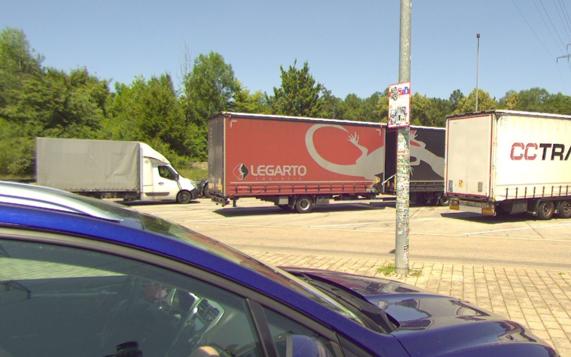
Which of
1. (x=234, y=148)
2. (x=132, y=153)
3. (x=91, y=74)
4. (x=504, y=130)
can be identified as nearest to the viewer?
(x=504, y=130)

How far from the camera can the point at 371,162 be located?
67.3 ft

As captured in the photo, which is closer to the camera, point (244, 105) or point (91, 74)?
point (244, 105)

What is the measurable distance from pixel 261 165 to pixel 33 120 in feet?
92.3

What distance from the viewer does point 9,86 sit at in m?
45.7

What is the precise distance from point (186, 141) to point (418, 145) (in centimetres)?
2616

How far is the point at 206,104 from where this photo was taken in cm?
4253

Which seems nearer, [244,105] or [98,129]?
[98,129]

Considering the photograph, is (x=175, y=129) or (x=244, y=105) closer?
(x=175, y=129)

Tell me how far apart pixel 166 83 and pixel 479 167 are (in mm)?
37993

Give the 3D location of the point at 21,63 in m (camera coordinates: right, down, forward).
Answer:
(-26.65, -11.21, 49.33)

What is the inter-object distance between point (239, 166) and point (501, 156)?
1008cm

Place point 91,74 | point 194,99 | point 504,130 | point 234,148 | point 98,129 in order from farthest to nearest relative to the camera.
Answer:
point 91,74, point 194,99, point 98,129, point 234,148, point 504,130

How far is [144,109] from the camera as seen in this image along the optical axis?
3868 centimetres

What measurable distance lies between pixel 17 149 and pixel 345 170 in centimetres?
2308

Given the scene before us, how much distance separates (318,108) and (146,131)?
18261 mm

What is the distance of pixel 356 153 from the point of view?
20162mm

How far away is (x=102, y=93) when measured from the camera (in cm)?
4773

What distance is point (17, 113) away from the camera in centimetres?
3912

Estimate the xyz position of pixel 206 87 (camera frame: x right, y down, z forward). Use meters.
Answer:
(-7.16, -8.08, 42.32)

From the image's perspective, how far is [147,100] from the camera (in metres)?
39.3

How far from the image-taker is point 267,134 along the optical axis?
60.7ft

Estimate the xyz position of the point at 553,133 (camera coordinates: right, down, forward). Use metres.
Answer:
(10.64, -1.74, 16.23)
